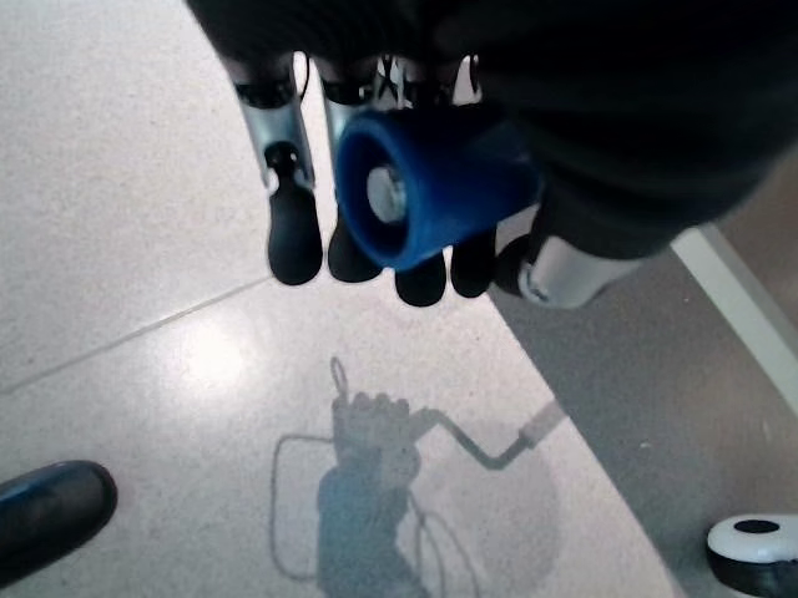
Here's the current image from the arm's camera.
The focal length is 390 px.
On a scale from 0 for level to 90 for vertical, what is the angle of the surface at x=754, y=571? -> approx. 80 deg
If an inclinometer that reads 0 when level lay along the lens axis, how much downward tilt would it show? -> approx. 63 deg
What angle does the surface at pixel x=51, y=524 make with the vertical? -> approx. 63 deg
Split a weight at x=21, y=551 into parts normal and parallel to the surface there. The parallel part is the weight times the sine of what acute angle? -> approx. 36 deg
